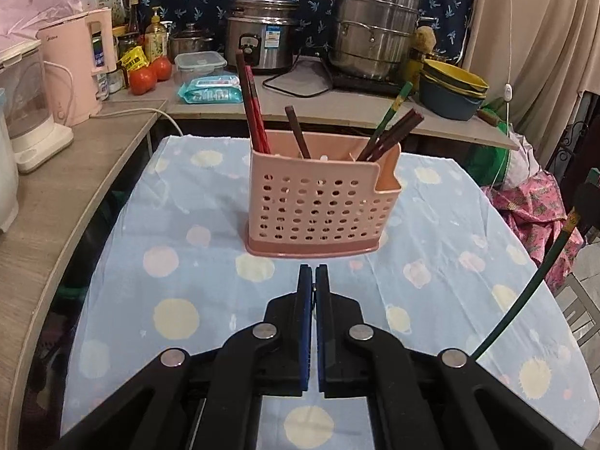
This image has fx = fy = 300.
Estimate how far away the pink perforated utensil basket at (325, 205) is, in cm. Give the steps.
True size ≈ 17.9 cm
Opposite edges: (249, 192), (396, 200)
Apparent size = √((396 - 249)² + (200 - 192)²) = 147 px
Depth = focal length · true size / apparent size = 300 · 17.9 / 147 = 36.5 cm
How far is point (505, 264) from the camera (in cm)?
42.0
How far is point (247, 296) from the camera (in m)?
0.32
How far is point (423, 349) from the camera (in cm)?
29.8
